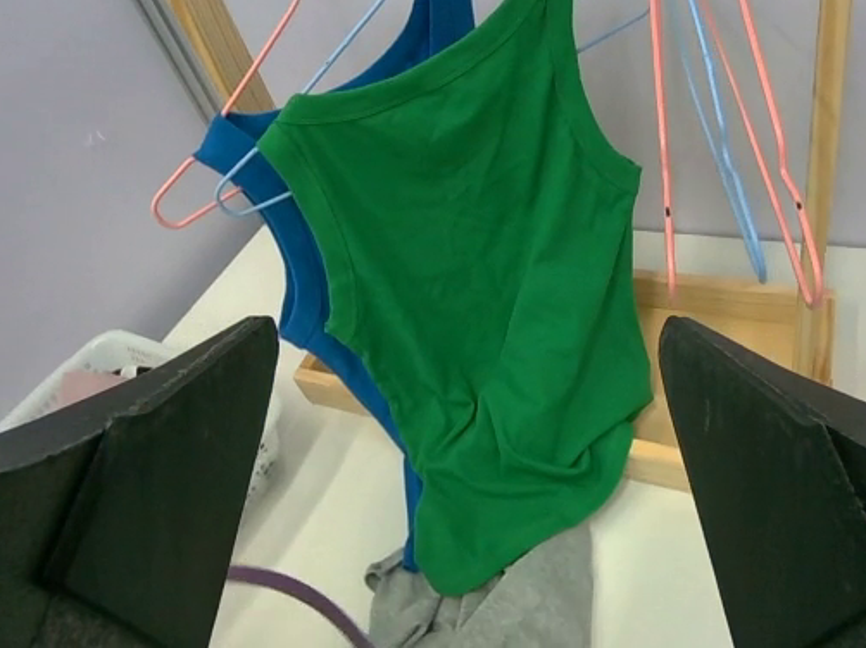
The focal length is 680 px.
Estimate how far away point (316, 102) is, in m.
0.504
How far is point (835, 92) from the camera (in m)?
0.417
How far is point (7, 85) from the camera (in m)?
0.815
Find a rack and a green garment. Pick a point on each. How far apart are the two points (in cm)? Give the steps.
Rack: pixel (768, 319), depth ~ 74.5 cm
Green garment: pixel (464, 195), depth ~ 59.2 cm
Gap across the image ~ 35.7 cm
Depth gap = 74.5 - 59.2 = 15.3 cm
Distance = sqrt(gap across the image**2 + depth gap**2) = sqrt(35.7**2 + 15.3**2) = 38.8 cm
